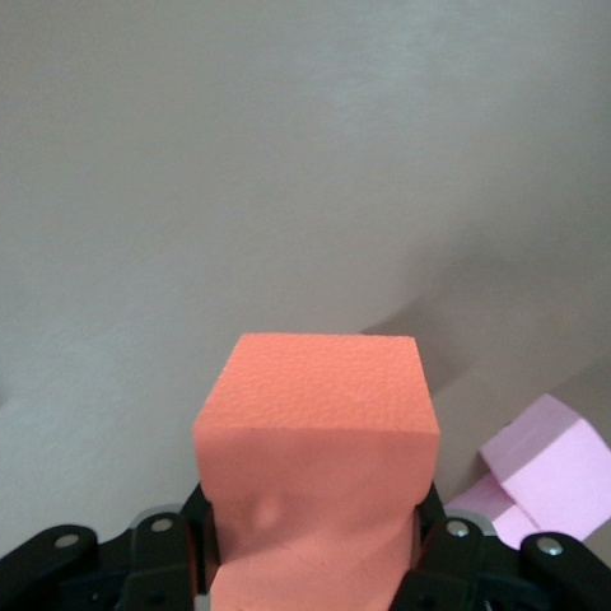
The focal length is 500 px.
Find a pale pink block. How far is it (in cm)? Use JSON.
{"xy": [553, 463], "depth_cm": 28.6}
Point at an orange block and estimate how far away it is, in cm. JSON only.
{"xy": [315, 432], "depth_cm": 11.7}
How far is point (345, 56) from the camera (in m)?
0.307
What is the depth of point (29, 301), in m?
0.321
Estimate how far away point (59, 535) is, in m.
0.106
